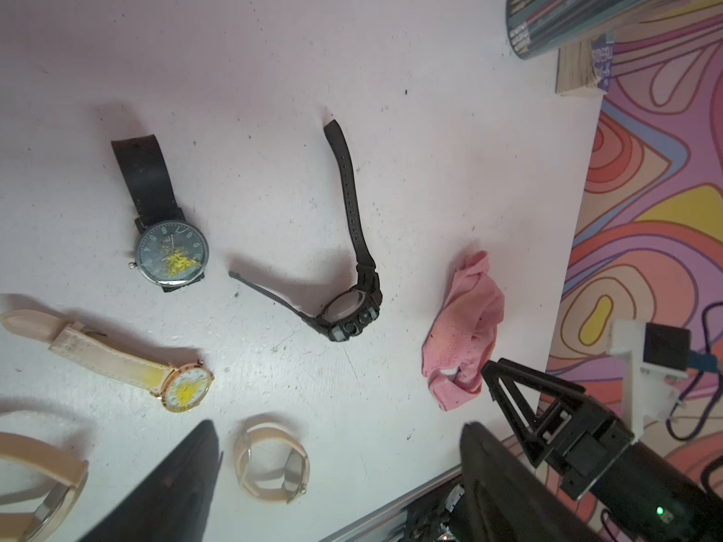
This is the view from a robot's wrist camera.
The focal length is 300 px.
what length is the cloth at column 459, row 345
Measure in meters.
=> 0.19 meters
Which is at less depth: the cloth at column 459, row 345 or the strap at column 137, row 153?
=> the strap
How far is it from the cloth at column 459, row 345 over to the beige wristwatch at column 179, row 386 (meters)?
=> 0.30 meters
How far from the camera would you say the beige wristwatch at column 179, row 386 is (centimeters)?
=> 20 centimeters
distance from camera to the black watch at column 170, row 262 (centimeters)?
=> 18 centimeters
